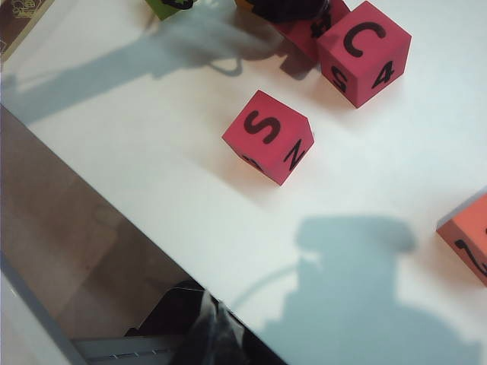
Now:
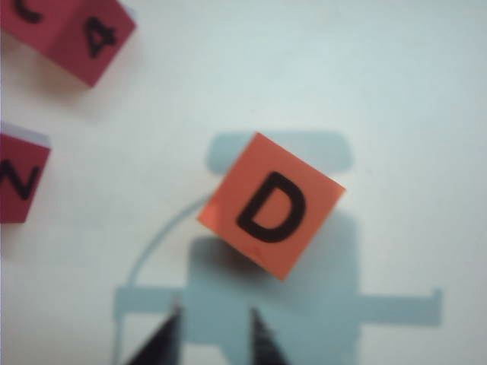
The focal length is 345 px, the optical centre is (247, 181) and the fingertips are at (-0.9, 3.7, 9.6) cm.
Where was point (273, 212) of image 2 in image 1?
out of view
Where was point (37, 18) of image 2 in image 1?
[358, 54]
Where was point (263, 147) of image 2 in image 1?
out of view
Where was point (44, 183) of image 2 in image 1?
[303, 164]
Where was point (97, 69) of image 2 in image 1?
[367, 96]
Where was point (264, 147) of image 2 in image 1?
out of view
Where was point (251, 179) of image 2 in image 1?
out of view
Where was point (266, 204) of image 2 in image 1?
out of view
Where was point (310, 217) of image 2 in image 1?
out of view
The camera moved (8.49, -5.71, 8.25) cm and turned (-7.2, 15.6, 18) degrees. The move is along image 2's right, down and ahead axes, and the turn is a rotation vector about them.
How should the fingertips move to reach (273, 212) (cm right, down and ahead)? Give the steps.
In image 1: out of view, so can't triangulate
Depth by eye ≈ 16.0 cm
Right of the camera = (x − centre x) × depth / focal length = (273 − 247) × 16.0 / 345 = 1.2 cm
Down from the camera = (y − centre y) × depth / focal length = (212 − 181) × 16.0 / 345 = 1.4 cm
Offset = (right, down, depth) − fingertips = (1.2, 1.4, 16.0) − (-0.9, 3.7, 9.6) = (2.1, -2.3, 6.4) cm
Would the fingertips close on that exact spot? no
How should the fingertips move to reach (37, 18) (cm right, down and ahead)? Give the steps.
In image 1: (358, 54)
Lens distortion: small
Without the rotation = (358, 54) rotated by (7.2, -15.6, -18) degrees = (213, -7)
Parallax in x = 213 − 37 = 176 px
Pixels from centre = 213 − 247 = -34 px
Depth = (focal length × move right − pixels from centre × move ahead) / parallax = (345 × 8.49 − (-34) × 8.25) / 176 = (2929.05 − (-280.5)) / 176 = 3209.55 / 176 = 18.2 cm
Right of the camera = (x − centre x) × depth / focal length = (37 − 247) × 18.2 / 345 = -11.1 cm
Down from the camera = (y − centre y) × depth / focal length = (18 − 181) × 18.2 / 345 = -8.6 cm
Offset = (right, down, depth) − fingertips = (-11.1, -8.6, 18.2) − (-0.9, 3.7, 9.6) = (-10.2, -12.3, 8.6) cm
Would the fingertips close on that exact spot? no
